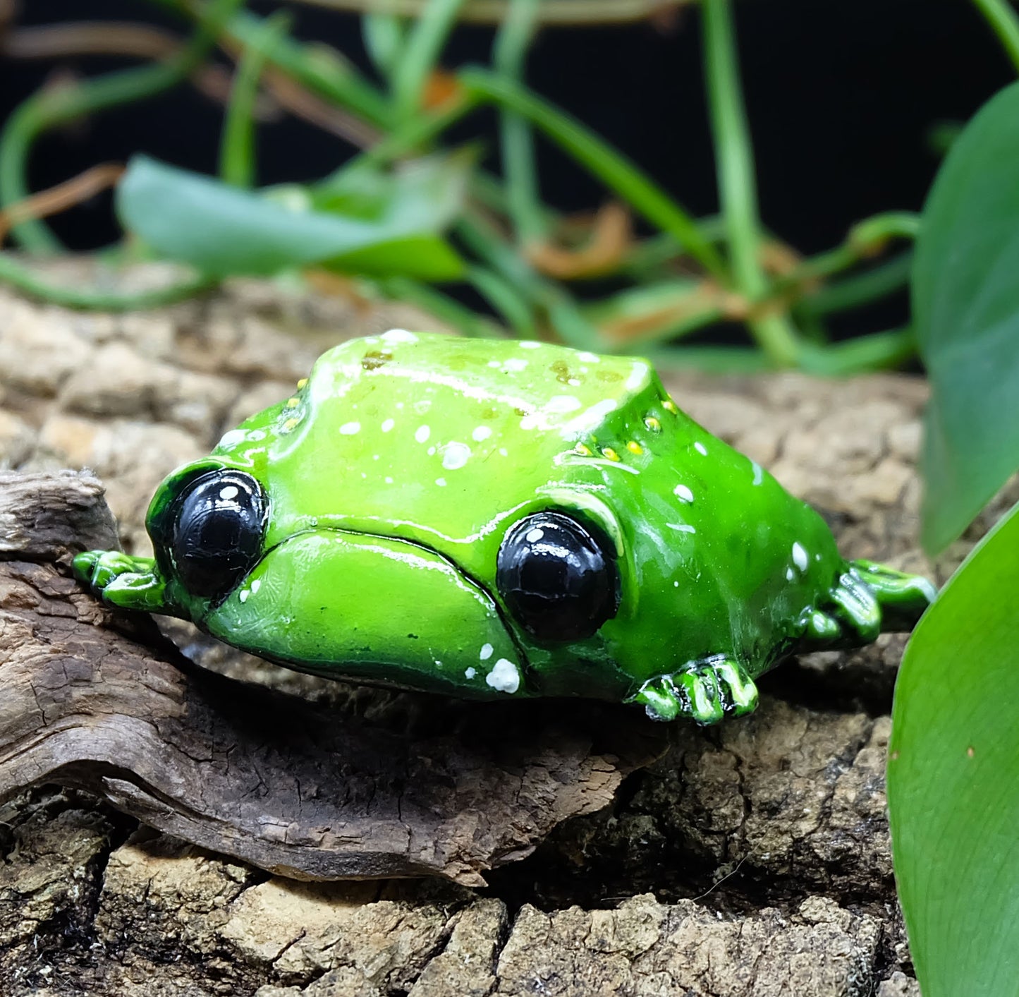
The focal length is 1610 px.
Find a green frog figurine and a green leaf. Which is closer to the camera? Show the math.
Green frog figurine: at (503, 538), depth ≈ 13.7 cm
Green leaf: at (269, 229), depth ≈ 22.9 cm
Depths: 13.7 < 22.9
Answer: green frog figurine
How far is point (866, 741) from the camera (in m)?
0.167
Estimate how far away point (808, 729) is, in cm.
16.9
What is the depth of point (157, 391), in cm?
23.0
